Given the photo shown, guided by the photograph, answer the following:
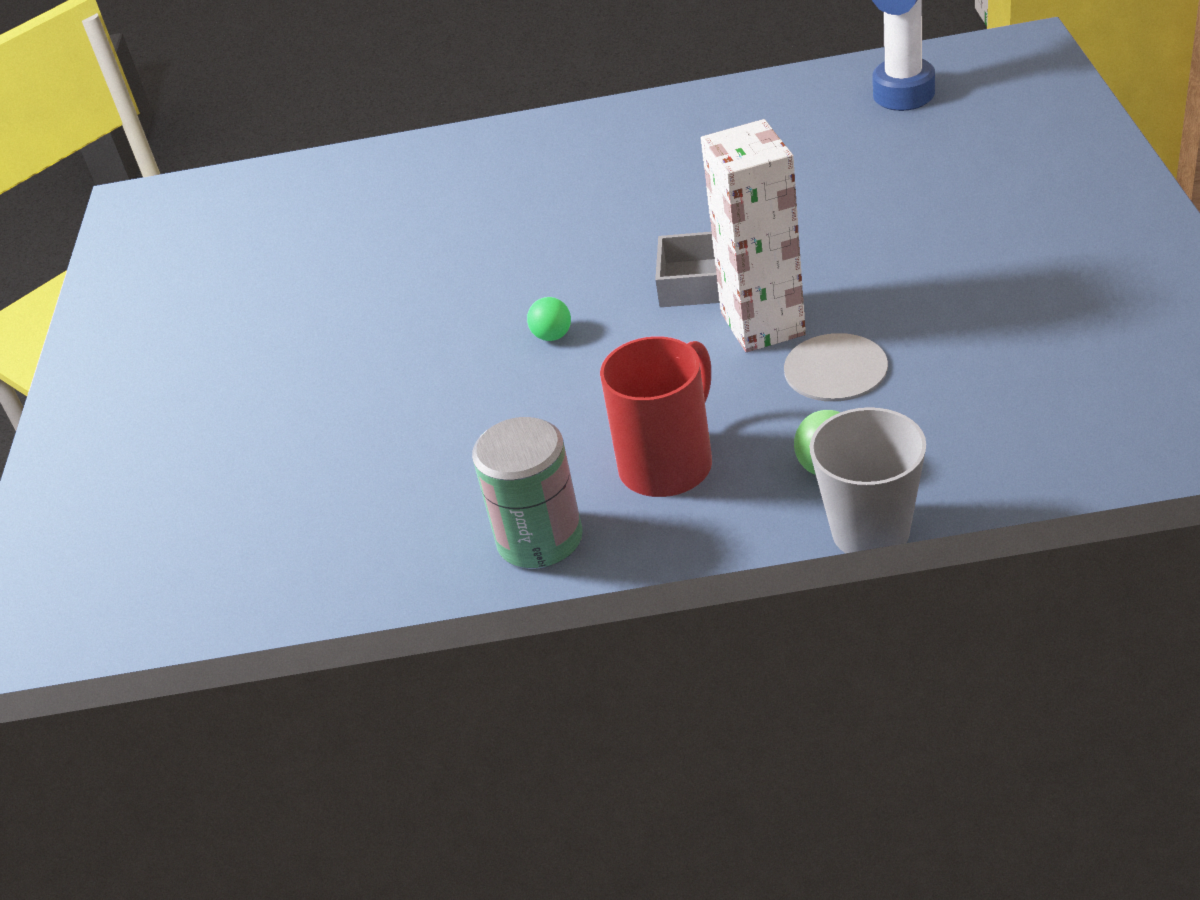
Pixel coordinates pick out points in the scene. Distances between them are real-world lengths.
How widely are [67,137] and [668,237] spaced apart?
1.264 metres

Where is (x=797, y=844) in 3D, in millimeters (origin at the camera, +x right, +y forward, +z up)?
(117, 891, -233)

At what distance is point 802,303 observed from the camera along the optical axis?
4.605ft

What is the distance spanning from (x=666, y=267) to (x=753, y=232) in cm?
21.3

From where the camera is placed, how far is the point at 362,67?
3.881 m

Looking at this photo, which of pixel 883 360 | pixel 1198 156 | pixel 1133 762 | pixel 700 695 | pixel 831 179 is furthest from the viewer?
pixel 1198 156

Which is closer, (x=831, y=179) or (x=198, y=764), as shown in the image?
(x=198, y=764)

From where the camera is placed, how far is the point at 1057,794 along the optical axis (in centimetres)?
88.1

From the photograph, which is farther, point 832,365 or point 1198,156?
point 1198,156

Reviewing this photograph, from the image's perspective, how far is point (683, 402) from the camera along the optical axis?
1234mm

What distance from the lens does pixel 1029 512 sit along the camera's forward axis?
1.217 meters

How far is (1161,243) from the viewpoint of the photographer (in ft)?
4.772

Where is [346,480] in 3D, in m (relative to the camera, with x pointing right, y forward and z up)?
(-0.231, 1.370, -0.028)

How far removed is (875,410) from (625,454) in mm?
217

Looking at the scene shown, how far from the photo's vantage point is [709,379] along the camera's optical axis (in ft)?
4.357

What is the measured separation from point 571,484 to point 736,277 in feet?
0.903

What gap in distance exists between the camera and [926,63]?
1706 millimetres
